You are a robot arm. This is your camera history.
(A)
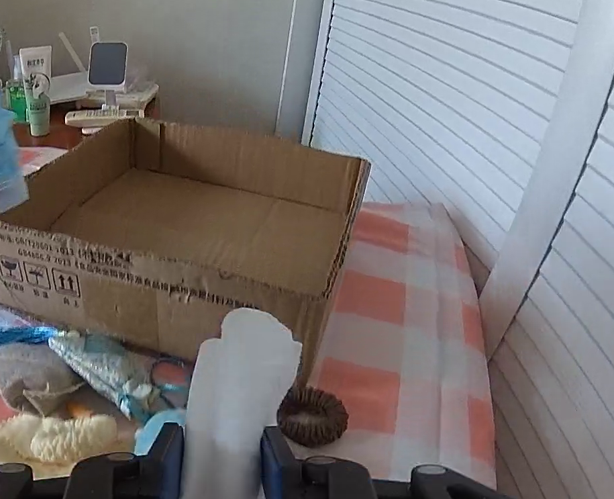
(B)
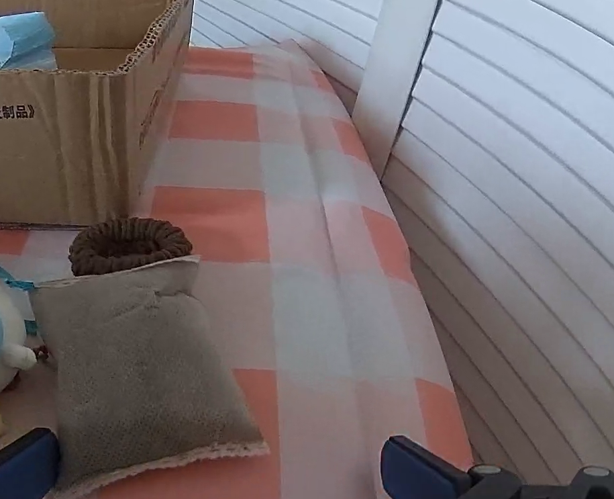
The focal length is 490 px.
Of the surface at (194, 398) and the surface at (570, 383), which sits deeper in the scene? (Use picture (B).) From the camera's viewpoint, the farther of the surface at (194, 398) and the surface at (570, 383) is the surface at (570, 383).
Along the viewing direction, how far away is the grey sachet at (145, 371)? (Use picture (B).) The estimated depth of the grey sachet at (145, 371) from the camera is 14.3 centimetres.
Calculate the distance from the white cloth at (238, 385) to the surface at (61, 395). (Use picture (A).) The white cloth at (238, 385) and the surface at (61, 395) sit about 17.4 centimetres from each other.
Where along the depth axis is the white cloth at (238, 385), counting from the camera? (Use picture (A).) The depth at the white cloth at (238, 385) is 13.7 centimetres.
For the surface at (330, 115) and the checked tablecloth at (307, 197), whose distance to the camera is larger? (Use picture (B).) For the surface at (330, 115) versus the checked tablecloth at (307, 197), the deeper object is the surface at (330, 115).
